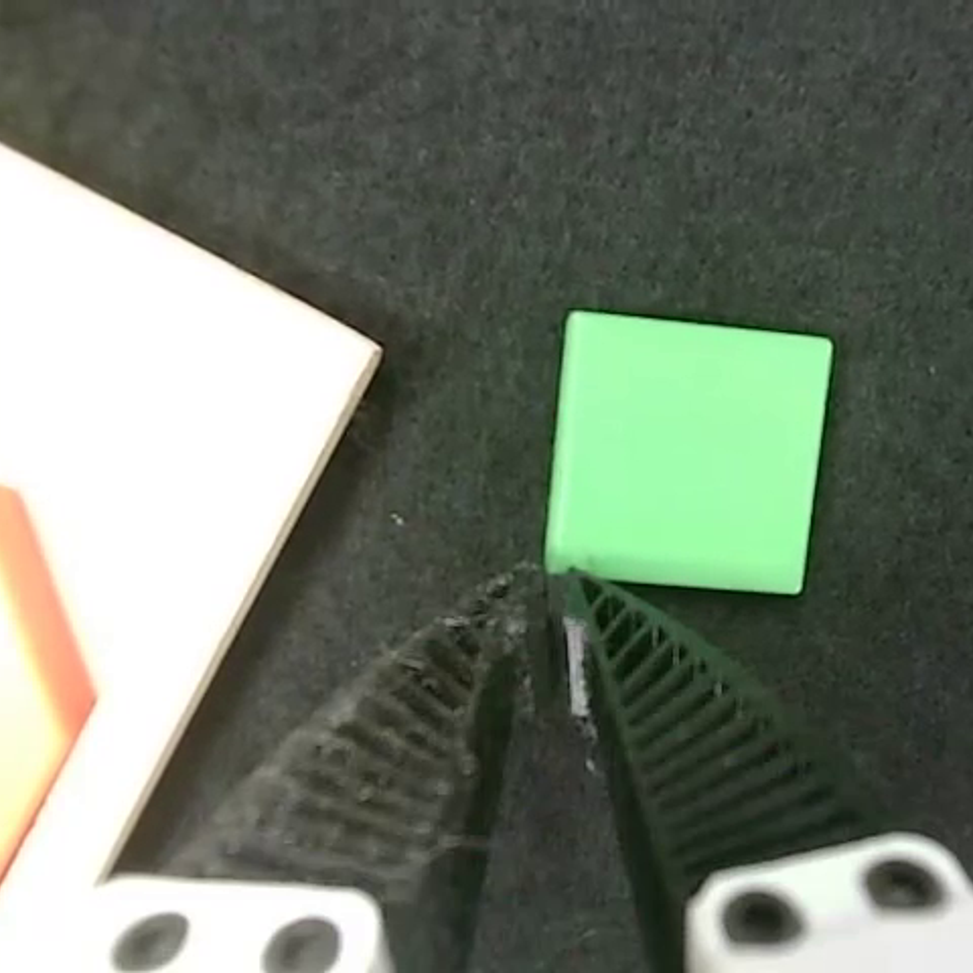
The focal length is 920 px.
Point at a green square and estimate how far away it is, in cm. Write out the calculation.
Position in the image: (696, 451)
Endpoints: (554, 440), (818, 469)
Apparent size = sqrt((818 - 554)^2 + (469 - 440)^2) = 266 px
True size: about 3.7 cm
Distance = focal length * true size / apparent size = 920 * 3.7 / 266 = 12.8 cm
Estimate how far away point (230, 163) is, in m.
0.123
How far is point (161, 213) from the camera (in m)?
0.123
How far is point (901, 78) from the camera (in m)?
0.130
